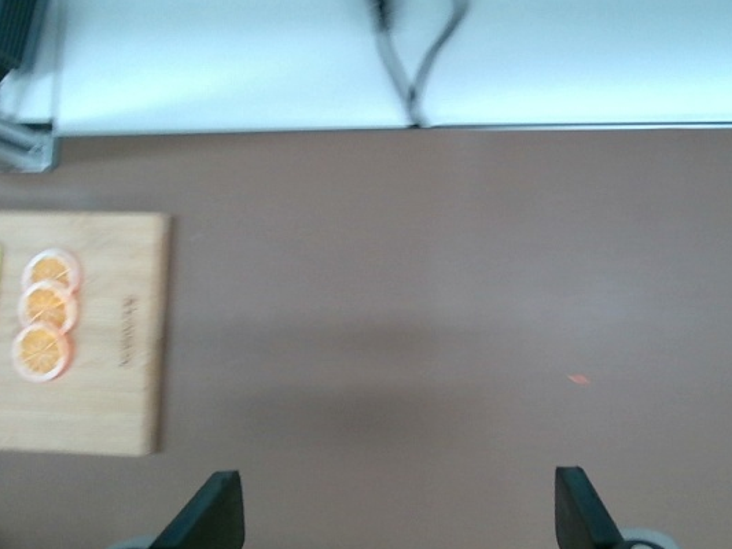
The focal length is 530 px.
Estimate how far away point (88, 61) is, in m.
0.570
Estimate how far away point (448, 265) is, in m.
0.514
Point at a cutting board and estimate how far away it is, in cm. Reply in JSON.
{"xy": [99, 406], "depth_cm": 51.9}
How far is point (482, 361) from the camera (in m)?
0.503
